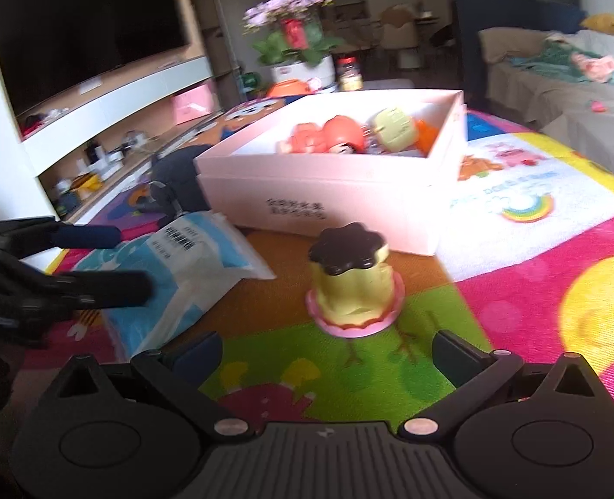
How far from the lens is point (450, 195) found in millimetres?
232

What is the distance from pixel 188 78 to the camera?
2098mm

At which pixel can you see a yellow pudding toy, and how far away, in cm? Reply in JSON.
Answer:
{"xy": [350, 284], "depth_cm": 15.3}

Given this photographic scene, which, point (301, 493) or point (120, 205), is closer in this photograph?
point (301, 493)

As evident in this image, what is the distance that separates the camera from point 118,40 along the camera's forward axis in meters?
1.499

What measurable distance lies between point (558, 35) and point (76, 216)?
2.830 m

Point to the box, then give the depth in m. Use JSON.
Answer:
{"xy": [322, 189], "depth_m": 0.211}

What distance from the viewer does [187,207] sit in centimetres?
28.7

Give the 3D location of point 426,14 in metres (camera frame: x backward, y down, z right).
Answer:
(-2.943, -2.872, 1.397)

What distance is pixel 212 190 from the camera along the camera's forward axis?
0.264 m

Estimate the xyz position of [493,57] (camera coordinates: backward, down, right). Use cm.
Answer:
(-138.6, -112.5, 105.8)

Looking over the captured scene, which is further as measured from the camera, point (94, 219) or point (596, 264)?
point (94, 219)

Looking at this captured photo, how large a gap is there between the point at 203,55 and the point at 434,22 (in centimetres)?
288.4

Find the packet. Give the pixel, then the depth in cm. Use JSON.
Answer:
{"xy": [192, 267], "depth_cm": 19.0}

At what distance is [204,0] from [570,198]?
10.057ft

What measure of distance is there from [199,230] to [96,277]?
3.50 inches

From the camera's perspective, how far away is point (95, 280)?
0.412 ft

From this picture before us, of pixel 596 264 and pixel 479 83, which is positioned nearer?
pixel 596 264

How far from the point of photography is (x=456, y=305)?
0.165 meters

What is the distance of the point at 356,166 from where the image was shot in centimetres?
18.9
